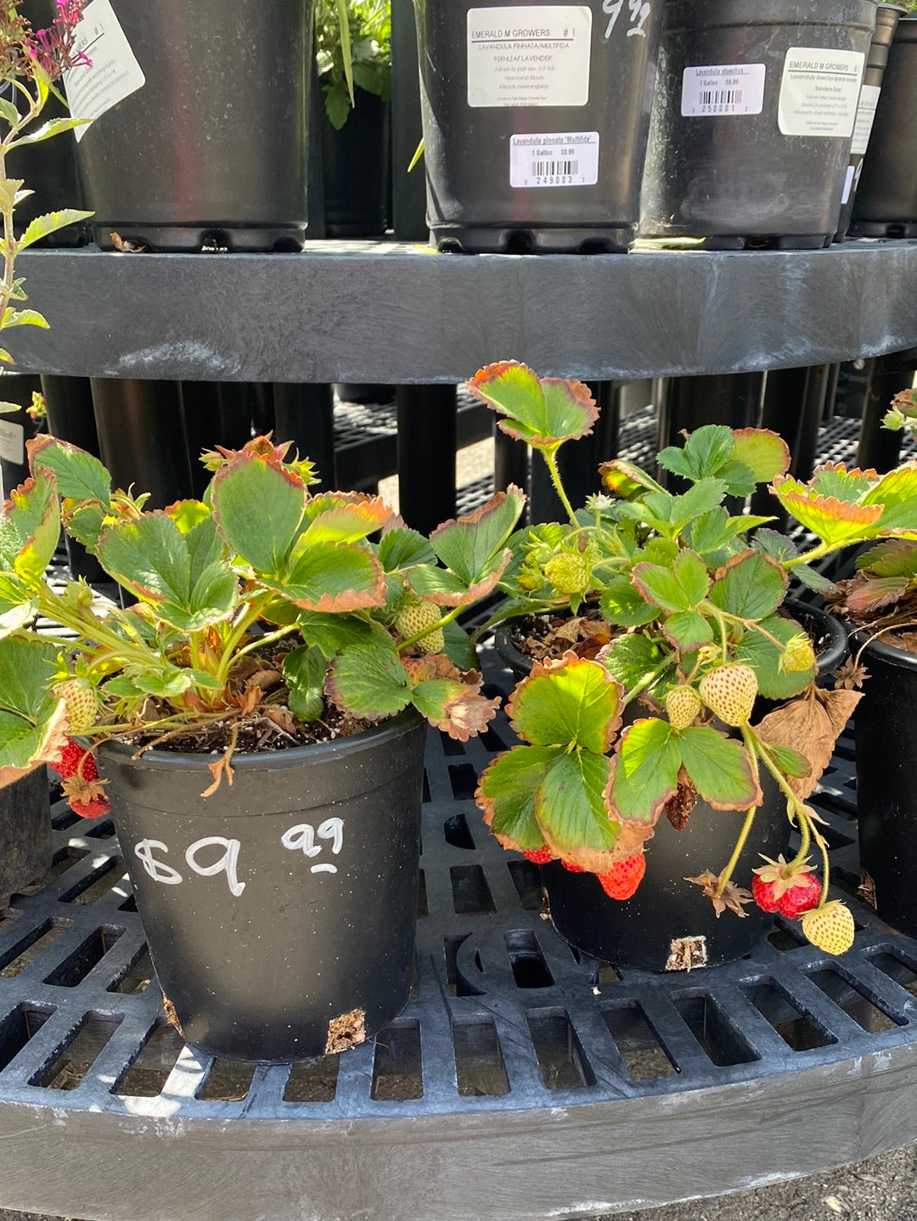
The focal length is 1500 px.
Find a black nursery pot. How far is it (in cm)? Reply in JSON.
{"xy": [679, 858], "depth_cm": 84.1}
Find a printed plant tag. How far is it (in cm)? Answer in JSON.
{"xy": [819, 92], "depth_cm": 92.8}
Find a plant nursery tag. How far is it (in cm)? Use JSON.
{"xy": [554, 159], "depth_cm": 87.8}
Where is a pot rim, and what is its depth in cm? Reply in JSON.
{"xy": [267, 756], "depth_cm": 72.5}
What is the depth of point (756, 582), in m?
0.80
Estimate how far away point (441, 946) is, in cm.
89.3
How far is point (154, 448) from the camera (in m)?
1.19
